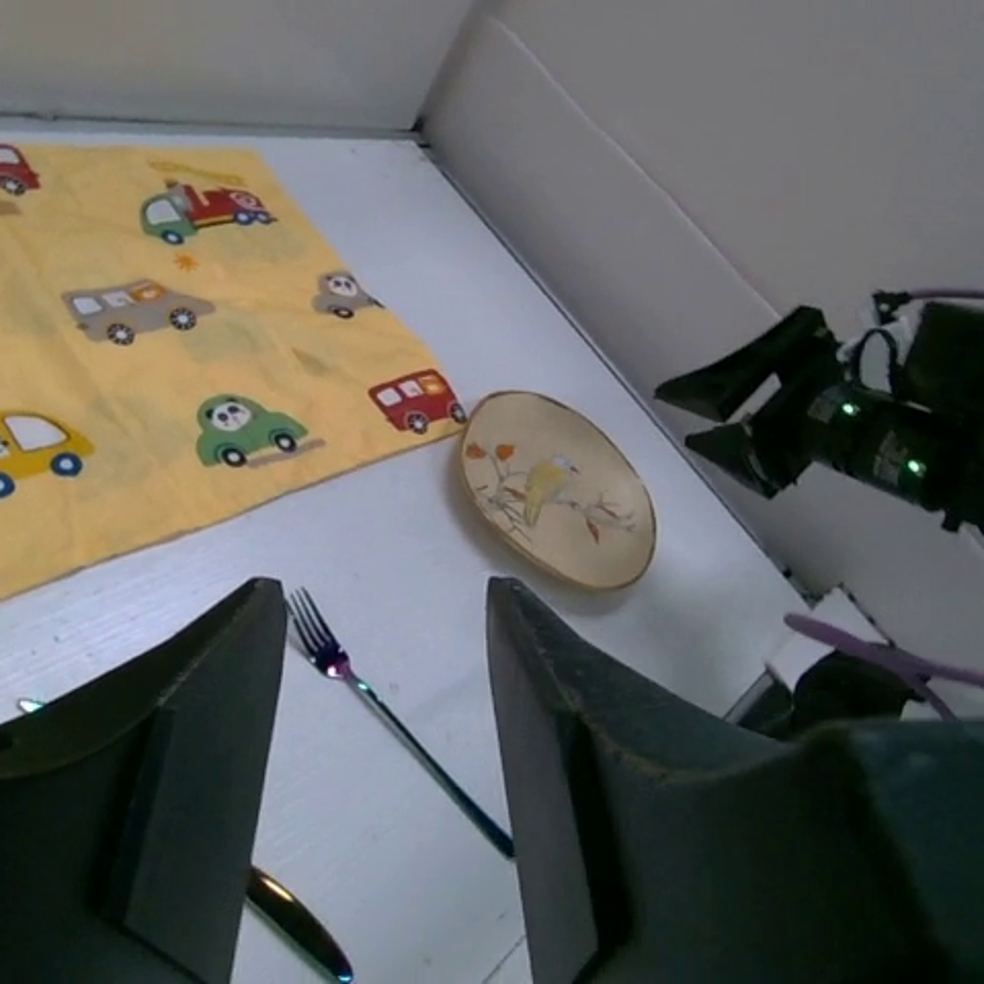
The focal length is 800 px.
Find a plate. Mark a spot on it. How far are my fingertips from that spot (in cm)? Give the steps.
Where the fingertips would meet: pixel (380, 591), depth ≈ 14.9 cm
Plate: pixel (550, 480), depth ≈ 69.1 cm
Forward = object depth - fingertip depth = 69.1 - 14.9 = 54.2 cm
Right of the fingertips ≈ 12.5 cm
Down from the fingertips ≈ -3.6 cm
Total distance = sqrt(forward^2 + right^2 + down^2) = sqrt(54.2^2 + 12.5^2 + (-3.6)^2) = 55.7 cm
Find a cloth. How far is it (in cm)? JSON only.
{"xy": [39, 363], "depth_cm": 51.9}
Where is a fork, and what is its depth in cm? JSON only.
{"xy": [326, 654], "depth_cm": 49.9}
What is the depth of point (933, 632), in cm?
77.1
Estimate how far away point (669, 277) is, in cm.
85.1
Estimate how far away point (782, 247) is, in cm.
76.6
